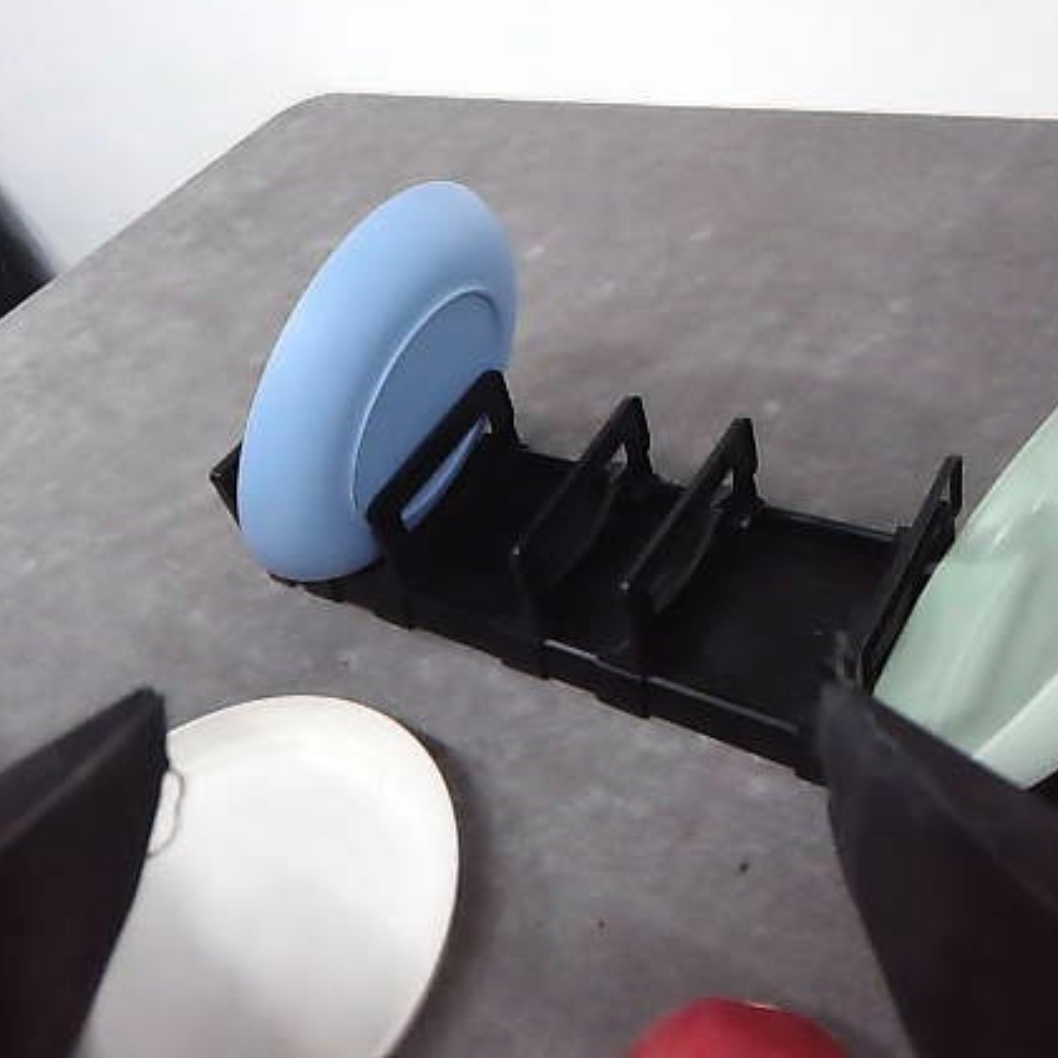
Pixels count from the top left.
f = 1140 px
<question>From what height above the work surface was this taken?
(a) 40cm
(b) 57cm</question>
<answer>a</answer>
